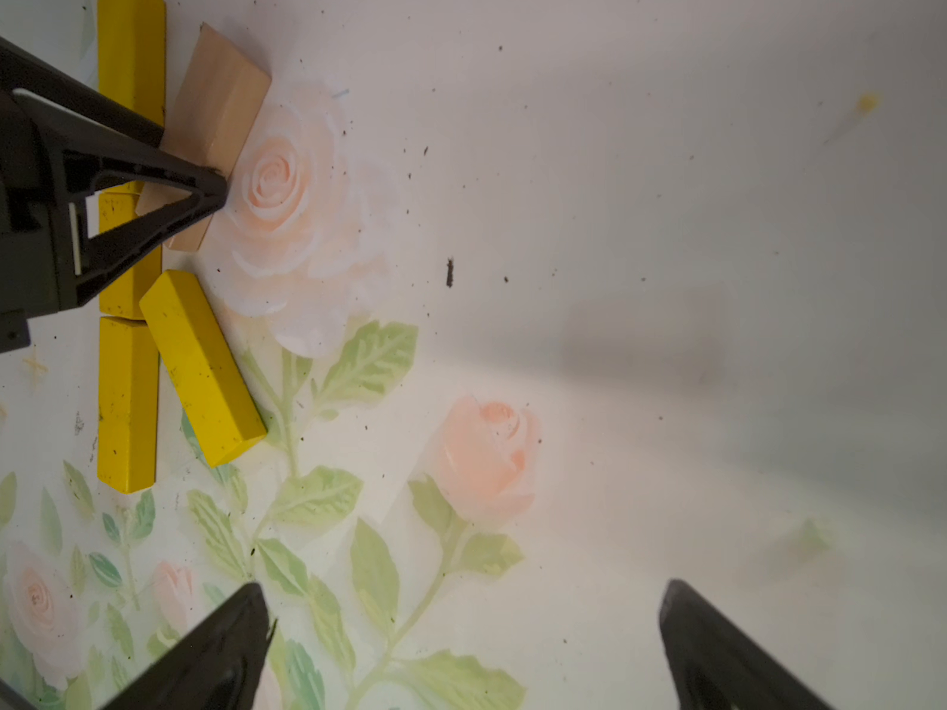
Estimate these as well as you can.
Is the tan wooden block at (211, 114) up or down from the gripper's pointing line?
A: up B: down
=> A
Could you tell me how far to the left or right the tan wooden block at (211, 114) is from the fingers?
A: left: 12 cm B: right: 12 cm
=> A
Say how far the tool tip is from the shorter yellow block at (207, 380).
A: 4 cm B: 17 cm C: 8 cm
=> B
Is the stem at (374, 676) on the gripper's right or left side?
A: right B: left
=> B
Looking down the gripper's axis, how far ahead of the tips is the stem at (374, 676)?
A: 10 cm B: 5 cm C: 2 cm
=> B
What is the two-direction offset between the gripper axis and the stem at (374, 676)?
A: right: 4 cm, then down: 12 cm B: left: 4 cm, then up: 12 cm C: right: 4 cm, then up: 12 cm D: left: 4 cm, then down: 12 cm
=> D
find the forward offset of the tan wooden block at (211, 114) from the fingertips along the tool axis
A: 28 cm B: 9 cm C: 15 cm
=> C
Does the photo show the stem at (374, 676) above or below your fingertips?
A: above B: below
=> B
